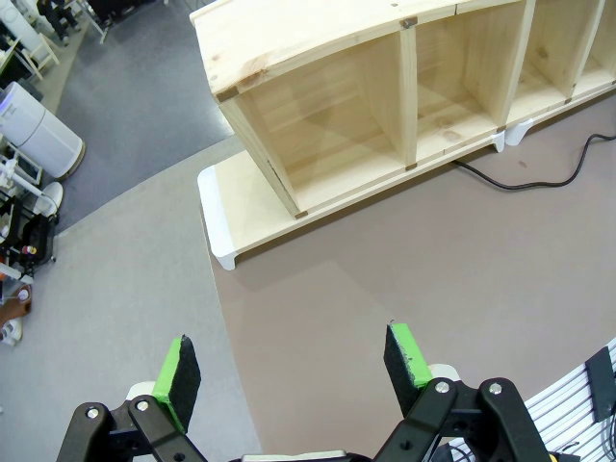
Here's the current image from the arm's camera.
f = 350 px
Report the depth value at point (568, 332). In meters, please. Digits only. 0.425
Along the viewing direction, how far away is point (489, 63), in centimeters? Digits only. 44.3
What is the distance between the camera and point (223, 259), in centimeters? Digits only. 57.1
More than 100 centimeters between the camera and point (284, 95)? nope
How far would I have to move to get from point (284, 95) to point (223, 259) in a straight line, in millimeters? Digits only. 292
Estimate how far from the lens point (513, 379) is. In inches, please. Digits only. 16.8
